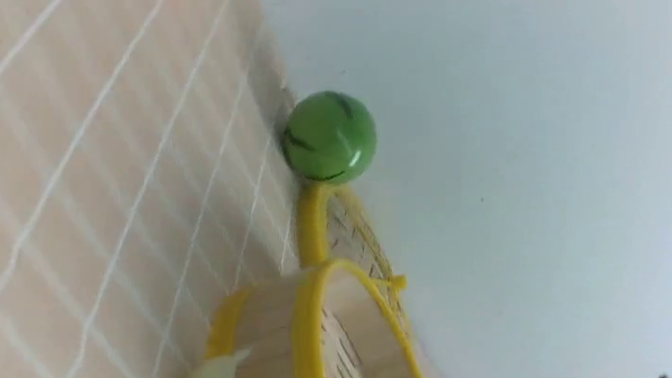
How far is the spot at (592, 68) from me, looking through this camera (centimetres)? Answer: It's 71.4 cm away.
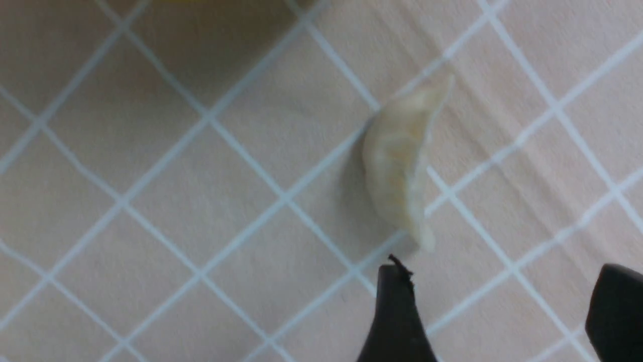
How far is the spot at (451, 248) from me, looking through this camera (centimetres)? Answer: It's 18.3 cm away.
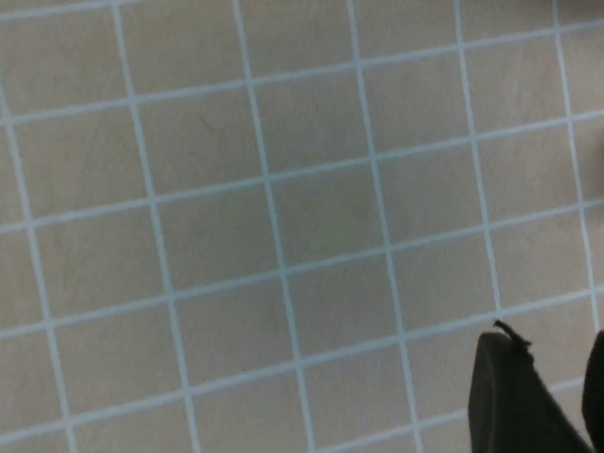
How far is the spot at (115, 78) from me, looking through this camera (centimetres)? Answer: It's 24.7 cm away.
